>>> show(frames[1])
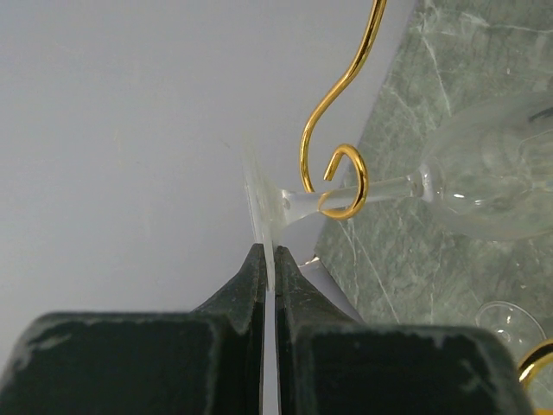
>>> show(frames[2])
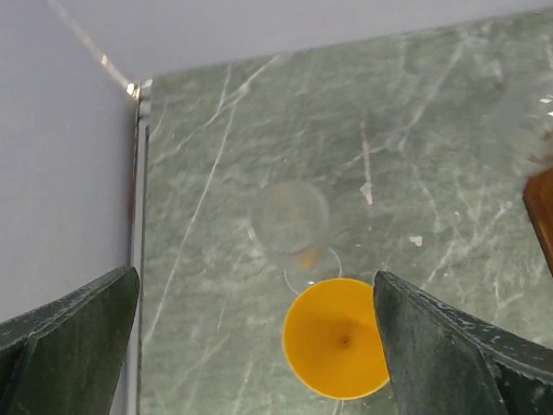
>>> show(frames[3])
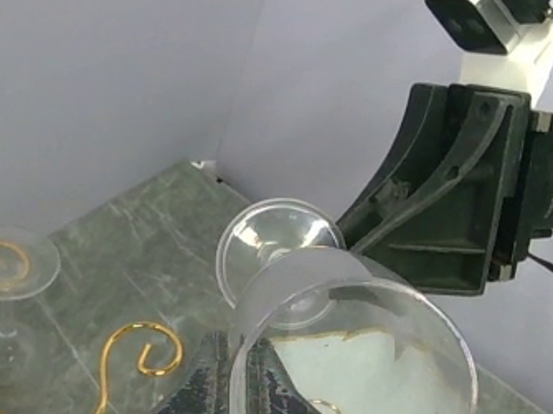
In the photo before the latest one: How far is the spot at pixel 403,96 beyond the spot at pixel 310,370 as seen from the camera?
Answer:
approx. 221 mm
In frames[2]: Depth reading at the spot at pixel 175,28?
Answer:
approx. 523 mm
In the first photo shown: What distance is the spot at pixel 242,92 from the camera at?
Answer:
approx. 351 mm
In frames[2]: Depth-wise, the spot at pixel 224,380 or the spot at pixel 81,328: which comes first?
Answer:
the spot at pixel 81,328
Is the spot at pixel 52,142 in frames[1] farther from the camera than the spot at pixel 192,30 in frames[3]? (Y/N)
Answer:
N
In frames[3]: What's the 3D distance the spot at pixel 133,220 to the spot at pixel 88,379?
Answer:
approx. 257 mm
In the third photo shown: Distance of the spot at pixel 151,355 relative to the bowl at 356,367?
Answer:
approx. 574 mm
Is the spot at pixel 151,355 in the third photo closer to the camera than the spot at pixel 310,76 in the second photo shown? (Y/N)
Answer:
N
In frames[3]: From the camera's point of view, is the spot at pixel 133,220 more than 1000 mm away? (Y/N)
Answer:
N
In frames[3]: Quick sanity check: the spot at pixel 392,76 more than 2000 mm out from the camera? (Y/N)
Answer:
N
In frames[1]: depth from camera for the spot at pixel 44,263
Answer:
approx. 374 mm
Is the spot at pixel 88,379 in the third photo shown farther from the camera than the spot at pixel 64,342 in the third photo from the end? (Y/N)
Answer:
Y
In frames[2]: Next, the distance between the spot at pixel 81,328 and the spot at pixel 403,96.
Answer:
approx. 500 mm
